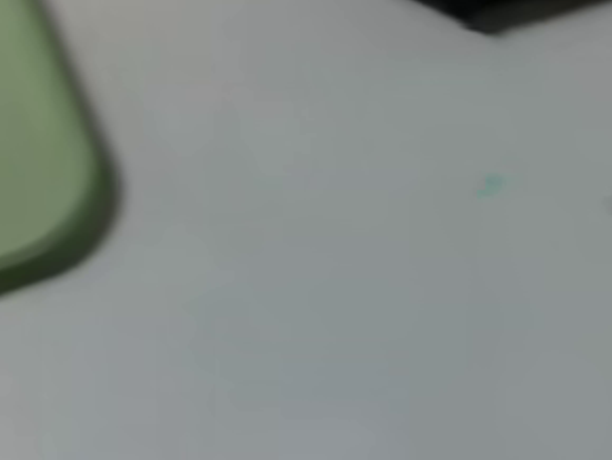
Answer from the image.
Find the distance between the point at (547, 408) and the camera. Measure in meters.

It's about 0.375 meters away.

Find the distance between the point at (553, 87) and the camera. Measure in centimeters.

It's about 43.4 centimeters away.

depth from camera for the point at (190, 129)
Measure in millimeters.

Close to 427 millimeters.

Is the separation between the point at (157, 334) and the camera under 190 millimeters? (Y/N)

N

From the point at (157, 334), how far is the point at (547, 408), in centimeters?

The distance is about 11.9 centimeters.

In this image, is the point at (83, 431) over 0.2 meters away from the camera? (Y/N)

Y

